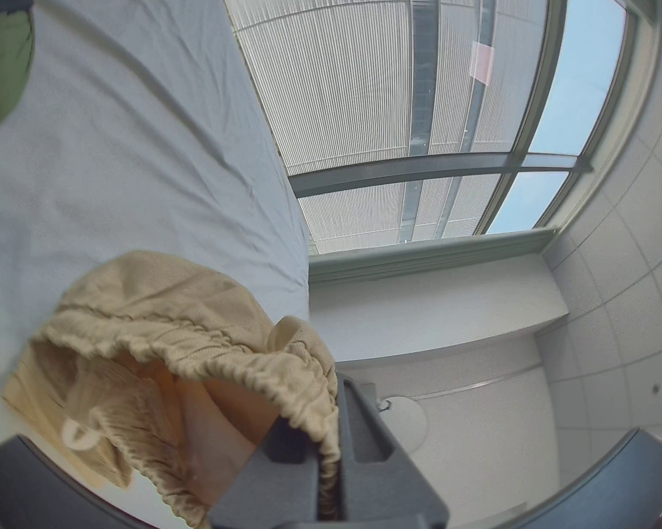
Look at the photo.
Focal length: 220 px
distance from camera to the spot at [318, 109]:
105.6 centimeters
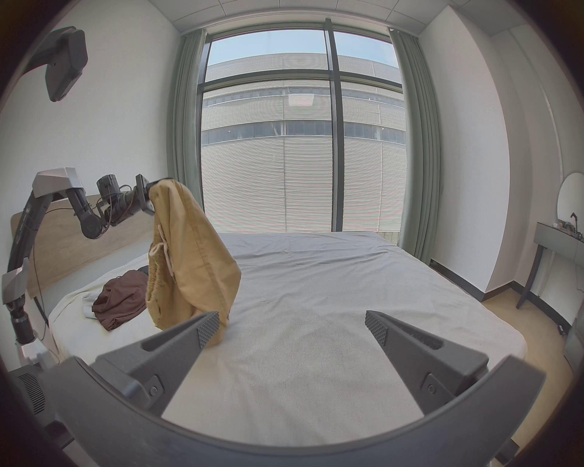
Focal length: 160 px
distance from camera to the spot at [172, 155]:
126.6 centimeters
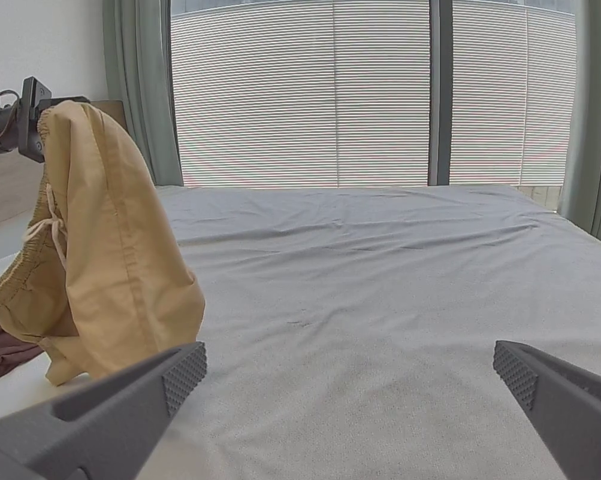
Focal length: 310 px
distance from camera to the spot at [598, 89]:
92.8 centimeters
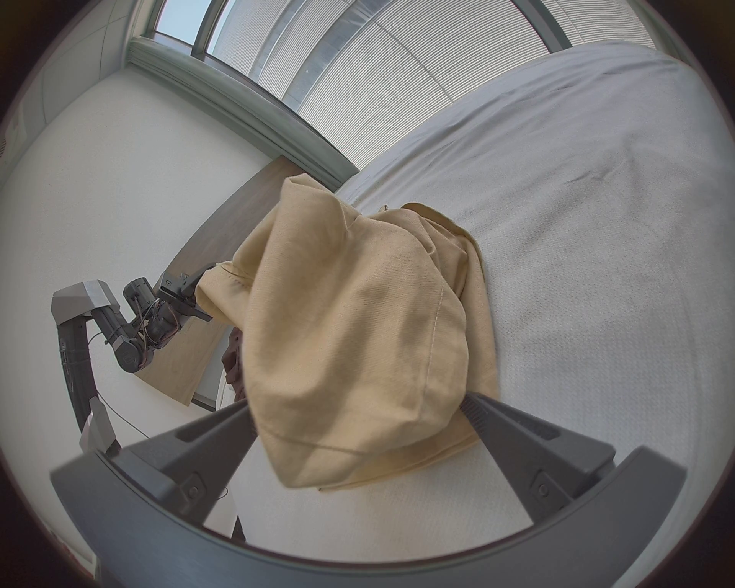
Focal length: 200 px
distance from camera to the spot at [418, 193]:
29.6 centimeters
